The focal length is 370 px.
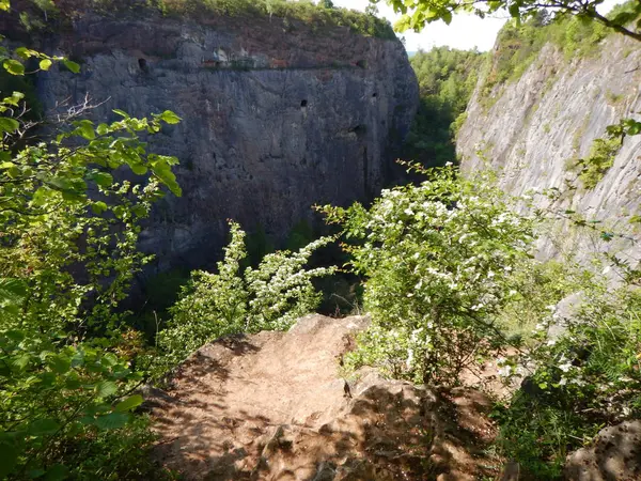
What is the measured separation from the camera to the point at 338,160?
29.8 meters

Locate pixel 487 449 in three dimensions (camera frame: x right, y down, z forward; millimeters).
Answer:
(1314, 1642, 2936)

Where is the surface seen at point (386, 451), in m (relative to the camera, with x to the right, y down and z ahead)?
(0.53, 1.69, 2.99)

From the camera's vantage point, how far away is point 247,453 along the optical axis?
11.6ft

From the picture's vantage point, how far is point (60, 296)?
16.4ft

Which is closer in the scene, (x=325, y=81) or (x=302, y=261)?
(x=302, y=261)

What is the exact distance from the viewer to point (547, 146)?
14.1 m

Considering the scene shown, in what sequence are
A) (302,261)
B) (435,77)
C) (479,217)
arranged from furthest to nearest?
1. (435,77)
2. (302,261)
3. (479,217)

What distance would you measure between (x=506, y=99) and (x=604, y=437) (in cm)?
2078

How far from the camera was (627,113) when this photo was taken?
10.2 metres

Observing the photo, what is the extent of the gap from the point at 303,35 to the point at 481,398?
27.8 meters

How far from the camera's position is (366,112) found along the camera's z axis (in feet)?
100

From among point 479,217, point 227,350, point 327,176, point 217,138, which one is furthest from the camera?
point 327,176

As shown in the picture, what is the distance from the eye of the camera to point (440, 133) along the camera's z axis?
105ft

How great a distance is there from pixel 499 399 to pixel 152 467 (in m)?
3.33

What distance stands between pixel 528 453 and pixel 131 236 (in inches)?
209

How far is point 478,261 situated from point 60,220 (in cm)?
487

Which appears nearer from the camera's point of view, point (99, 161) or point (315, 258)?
point (99, 161)

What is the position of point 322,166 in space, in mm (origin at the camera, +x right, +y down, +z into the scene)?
(125, -5781, 29078)

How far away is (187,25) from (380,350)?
82.3 ft

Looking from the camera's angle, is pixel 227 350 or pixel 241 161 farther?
pixel 241 161

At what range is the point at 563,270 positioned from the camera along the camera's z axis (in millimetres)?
7031

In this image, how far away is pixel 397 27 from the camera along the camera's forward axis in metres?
2.22
